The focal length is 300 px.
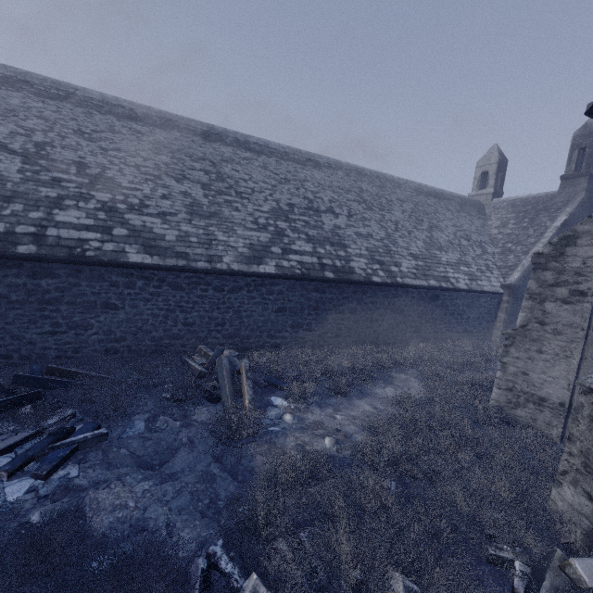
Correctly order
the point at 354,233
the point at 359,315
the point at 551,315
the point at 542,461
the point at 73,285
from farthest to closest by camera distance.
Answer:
the point at 354,233 → the point at 359,315 → the point at 73,285 → the point at 551,315 → the point at 542,461

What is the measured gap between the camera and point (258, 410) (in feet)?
19.6

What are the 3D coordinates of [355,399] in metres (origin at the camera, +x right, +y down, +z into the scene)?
(1.49, 2.61, 7.50)

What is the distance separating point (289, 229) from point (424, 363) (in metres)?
6.71

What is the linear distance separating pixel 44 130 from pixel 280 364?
10.5m

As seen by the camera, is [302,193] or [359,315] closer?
[359,315]

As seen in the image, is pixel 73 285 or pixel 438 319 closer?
pixel 73 285

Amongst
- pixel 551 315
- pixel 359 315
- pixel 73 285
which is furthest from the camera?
pixel 359 315

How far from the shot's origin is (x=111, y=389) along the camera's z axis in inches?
246

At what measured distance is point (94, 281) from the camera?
24.0ft

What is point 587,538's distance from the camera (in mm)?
3529

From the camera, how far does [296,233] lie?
35.6 feet

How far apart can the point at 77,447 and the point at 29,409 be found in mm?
1354

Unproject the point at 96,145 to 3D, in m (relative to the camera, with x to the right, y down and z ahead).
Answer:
(-6.67, -5.03, 9.91)

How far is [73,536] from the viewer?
10.1 feet

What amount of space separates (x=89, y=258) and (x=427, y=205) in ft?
56.2

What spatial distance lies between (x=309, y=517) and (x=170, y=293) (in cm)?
642

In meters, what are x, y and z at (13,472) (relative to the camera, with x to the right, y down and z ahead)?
(-3.84, 2.38, 4.02)

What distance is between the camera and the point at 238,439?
209 inches

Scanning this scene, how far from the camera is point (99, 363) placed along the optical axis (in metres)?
6.97

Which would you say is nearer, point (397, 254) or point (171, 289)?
point (171, 289)

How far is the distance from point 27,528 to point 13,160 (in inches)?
364

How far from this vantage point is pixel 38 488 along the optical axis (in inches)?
153
